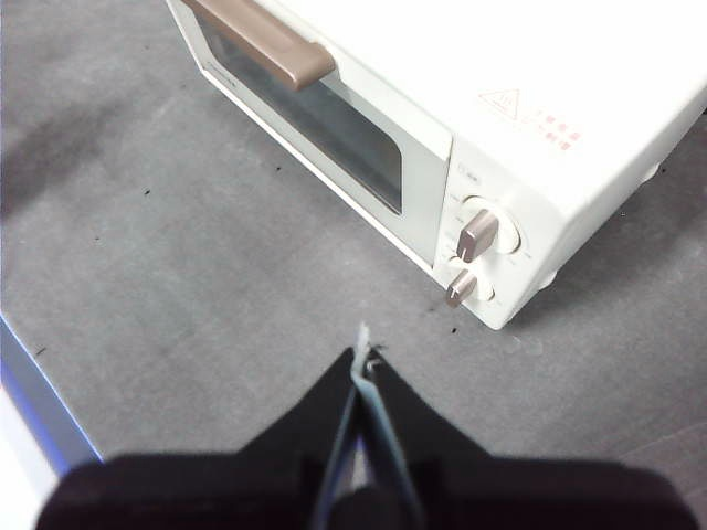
Query: Please tell me the depth of the spot at pixel (284,233) as seen from the camera.
Result: about 432 mm
Query: Compute the norm of the vector from the beige handle near (270,45) to the spot at pixel (284,233).
Result: about 189 mm
Query: camera to the beige handle near (270,45) distance pls
Result: about 267 mm
Query: what depth is the spot at pixel (686,103) at
Result: about 224 mm
Query: Let me know the depth of the table near (167,254).
Result: about 430 mm
Query: Between the table near (167,254) and the spot at pixel (199,64), what's the distance?
Result: about 179 mm
Query: 870 mm — is the spot at pixel (309,371) closer than that to the camera?
Result: yep
